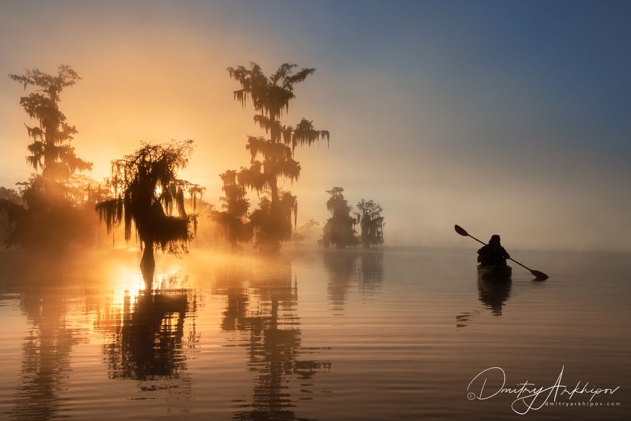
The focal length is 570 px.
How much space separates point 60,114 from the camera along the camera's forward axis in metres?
49.9

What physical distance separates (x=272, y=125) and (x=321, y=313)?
132 ft

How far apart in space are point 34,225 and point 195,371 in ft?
147

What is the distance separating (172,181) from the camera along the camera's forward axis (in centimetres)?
2627

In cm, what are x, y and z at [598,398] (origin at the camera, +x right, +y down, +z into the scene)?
(327, 218, 660)

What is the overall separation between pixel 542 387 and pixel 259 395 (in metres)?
3.51

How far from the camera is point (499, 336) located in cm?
1078

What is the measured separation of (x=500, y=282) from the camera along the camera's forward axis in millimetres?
25058

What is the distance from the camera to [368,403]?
6.43 meters

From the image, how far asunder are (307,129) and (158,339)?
4381 cm

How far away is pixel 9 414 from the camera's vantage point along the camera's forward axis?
19.8 ft

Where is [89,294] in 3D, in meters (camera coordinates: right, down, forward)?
(-7.99, 2.97, 20.14)

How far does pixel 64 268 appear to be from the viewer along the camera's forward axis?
38.6m

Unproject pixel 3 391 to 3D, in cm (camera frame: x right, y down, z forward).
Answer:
(-381, 221, 695)

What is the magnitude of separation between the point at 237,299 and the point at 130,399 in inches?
454

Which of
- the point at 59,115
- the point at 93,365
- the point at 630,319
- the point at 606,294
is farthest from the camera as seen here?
the point at 59,115

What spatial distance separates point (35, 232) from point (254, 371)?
4509 centimetres

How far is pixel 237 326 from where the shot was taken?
12223 millimetres

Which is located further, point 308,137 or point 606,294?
point 308,137

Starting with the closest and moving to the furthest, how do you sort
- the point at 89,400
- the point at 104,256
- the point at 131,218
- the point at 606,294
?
the point at 89,400, the point at 606,294, the point at 131,218, the point at 104,256

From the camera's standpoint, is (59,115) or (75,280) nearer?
(75,280)

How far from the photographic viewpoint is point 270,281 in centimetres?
2643
